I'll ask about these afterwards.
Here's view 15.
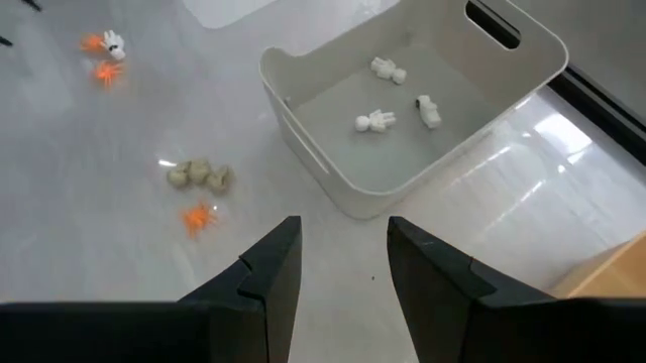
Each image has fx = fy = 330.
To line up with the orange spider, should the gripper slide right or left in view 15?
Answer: left
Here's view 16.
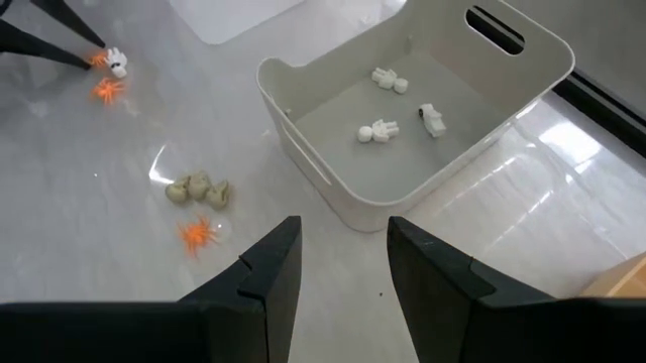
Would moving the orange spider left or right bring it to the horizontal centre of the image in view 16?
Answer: right
